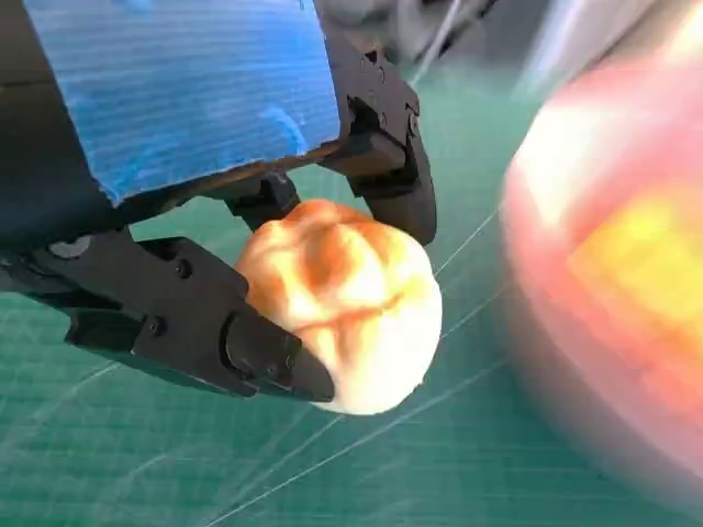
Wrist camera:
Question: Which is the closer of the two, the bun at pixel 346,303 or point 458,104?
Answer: bun at pixel 346,303

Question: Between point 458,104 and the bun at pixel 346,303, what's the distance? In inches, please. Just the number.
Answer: 12.8

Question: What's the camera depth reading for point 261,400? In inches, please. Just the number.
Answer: 8.4

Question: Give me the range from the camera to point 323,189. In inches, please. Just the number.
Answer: 12.2

